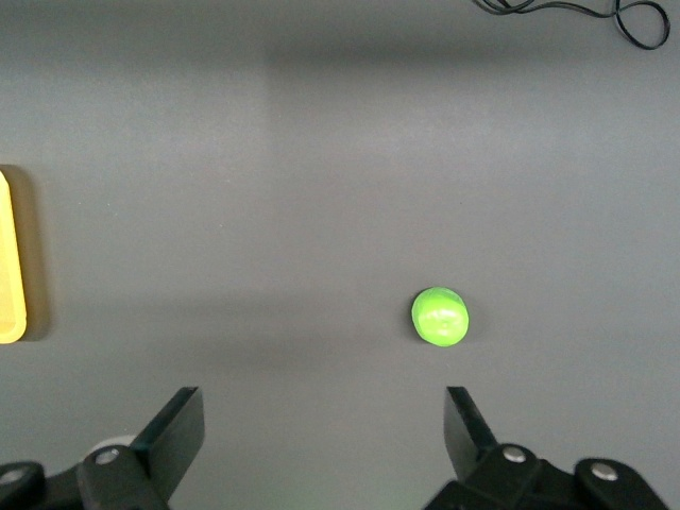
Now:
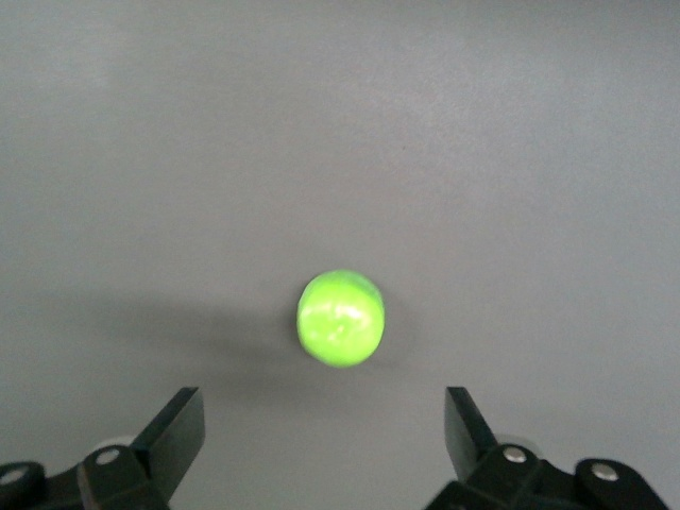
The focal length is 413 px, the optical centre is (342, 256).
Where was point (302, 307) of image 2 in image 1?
[417, 314]
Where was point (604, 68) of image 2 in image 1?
[591, 124]
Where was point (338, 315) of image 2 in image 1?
[442, 317]
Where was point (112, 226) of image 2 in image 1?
[284, 281]
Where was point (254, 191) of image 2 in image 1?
[370, 244]
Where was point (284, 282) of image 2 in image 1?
[397, 298]
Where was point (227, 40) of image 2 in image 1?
[339, 153]
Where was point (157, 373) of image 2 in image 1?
[325, 367]
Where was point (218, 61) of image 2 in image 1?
[335, 167]
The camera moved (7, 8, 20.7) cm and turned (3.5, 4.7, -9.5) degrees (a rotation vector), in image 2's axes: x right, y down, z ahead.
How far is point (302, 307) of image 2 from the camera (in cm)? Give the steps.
Match in image 1: (417, 314)
Lens distortion: small
Without the rotation = (417, 314) rotated by (-3.5, -4.7, 9.5) degrees = (371, 348)
Shift in x = 371 - 302 = 69 px
Pixels from centre = 371 - 342 = 29 px
Depth = (focal length × move right - pixels from centre × move ahead) / shift = (413 × 7 - 29 × 20.7) / 69 = (2891 - 600.3) / 69 = 2290.7 / 69 = 33.2 cm
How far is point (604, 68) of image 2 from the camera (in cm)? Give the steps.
Match in image 1: (591, 124)
Lens distortion: small
Without the rotation = (591, 124) rotated by (-3.5, -4.7, 9.5) degrees = (559, 194)
Shift in y = 194 - 68 = 126 px
Pixels from centre = 194 - 256 = -62 px
Depth = (focal length × move down - pixels from centre × move ahead) / shift = (413 × 8 - (-62) × 20.7) / 126 = (3304 - (-1283.4)) / 126 = 4587.4 / 126 = 36.4 cm
